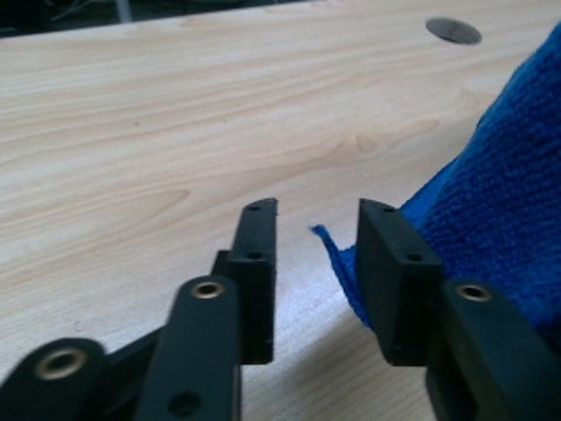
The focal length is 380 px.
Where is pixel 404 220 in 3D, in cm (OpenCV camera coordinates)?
(3.0, 0.2, 9.2)

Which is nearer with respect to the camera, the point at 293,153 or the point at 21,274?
the point at 21,274

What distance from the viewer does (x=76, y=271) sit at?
0.151 meters

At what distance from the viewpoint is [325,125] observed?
0.228 meters

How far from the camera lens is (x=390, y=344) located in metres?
0.079

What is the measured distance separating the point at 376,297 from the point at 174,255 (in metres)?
0.099

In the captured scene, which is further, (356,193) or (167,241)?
(356,193)

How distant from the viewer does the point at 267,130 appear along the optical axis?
8.63 inches

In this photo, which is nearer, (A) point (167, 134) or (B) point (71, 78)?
(A) point (167, 134)

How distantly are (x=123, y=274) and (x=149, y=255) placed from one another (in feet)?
0.042

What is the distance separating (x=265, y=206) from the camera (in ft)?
0.333

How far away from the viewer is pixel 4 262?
0.495 ft

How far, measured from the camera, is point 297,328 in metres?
0.146

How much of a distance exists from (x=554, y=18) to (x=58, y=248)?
472 mm

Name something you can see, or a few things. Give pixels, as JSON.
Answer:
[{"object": "cloth", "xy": [540, 176]}]

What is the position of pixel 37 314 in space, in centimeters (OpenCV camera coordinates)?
(-8.9, 3.8, 13.9)

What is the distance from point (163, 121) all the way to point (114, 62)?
0.071 m

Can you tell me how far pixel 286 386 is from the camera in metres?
0.132
